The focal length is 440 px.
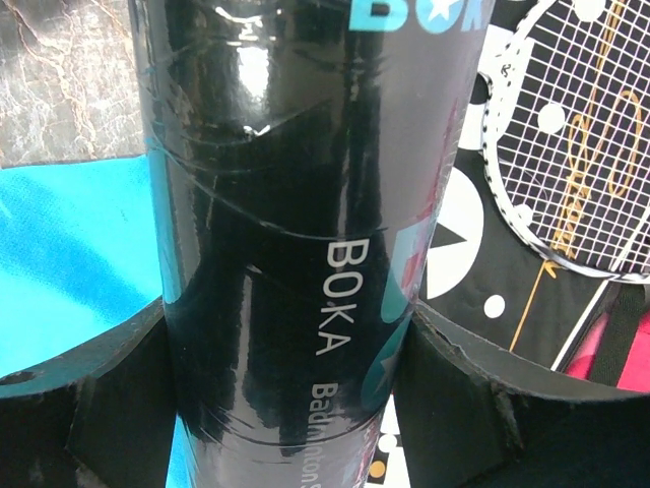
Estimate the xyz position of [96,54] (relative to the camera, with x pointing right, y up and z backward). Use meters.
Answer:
(-0.125, 0.104, -0.230)

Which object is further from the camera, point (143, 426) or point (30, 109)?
point (30, 109)

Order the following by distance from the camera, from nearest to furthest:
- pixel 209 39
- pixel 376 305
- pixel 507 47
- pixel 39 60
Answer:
pixel 209 39, pixel 376 305, pixel 39 60, pixel 507 47

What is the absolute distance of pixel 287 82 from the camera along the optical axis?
0.062 metres

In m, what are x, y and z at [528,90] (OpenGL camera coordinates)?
(0.127, 0.096, -0.284)

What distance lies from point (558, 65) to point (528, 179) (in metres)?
0.072

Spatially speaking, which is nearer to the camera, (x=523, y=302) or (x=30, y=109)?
(x=30, y=109)

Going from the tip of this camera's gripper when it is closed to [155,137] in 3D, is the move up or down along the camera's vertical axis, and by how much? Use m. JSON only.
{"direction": "up", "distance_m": 0.036}

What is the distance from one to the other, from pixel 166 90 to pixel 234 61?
15 mm

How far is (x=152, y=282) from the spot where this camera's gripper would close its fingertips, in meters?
0.131

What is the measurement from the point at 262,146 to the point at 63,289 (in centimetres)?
20.9

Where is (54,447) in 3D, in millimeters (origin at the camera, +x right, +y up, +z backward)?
(-38, -28, -58)

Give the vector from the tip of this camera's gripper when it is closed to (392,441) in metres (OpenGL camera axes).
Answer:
(0.059, -0.119, -0.156)

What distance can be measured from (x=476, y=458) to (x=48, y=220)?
0.233m

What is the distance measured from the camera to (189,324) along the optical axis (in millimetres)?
93

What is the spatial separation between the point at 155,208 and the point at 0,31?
215 mm

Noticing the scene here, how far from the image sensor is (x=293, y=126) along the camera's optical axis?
0.065 metres

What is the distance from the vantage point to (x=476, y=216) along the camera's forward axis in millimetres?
292

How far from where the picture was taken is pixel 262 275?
7.8 cm

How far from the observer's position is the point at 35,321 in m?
0.222

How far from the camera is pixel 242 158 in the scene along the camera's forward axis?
68 mm

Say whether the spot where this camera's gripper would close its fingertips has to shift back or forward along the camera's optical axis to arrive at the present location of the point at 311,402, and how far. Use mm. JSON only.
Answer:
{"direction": "back", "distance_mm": 53}

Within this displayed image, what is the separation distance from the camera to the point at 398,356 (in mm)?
111

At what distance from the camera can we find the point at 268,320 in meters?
0.084

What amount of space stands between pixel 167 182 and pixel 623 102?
12.90 inches

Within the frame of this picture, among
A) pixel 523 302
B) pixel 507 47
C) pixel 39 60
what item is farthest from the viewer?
pixel 523 302

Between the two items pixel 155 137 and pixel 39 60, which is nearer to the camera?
pixel 155 137
